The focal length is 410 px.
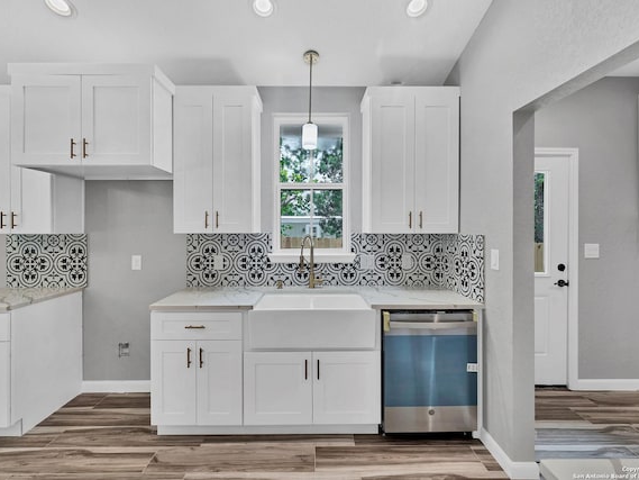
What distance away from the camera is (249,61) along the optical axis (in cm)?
305

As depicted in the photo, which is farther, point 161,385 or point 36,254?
point 36,254

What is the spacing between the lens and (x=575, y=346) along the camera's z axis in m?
3.53

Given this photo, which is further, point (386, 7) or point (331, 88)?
point (331, 88)

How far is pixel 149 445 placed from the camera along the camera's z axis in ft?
8.47

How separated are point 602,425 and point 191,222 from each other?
323cm

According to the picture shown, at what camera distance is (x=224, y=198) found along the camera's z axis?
9.80ft

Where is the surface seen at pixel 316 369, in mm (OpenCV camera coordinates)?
(-23, 837, 2664)

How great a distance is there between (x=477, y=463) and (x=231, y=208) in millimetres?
2270

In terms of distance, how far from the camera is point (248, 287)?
3.36 m

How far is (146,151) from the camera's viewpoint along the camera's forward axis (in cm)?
264

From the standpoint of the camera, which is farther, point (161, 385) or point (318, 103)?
point (318, 103)

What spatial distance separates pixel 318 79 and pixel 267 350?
2.12 m

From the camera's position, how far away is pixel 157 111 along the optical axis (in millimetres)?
2717

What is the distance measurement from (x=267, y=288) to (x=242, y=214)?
70 cm

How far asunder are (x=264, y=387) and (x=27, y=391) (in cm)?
162

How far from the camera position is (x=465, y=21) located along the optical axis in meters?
2.73

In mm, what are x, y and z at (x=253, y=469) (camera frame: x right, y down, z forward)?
(-383, 1318, 2355)

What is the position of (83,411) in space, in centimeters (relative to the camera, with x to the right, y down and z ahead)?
(-176, 128, 303)

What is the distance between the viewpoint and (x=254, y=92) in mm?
3005

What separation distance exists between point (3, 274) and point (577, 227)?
4.79 m
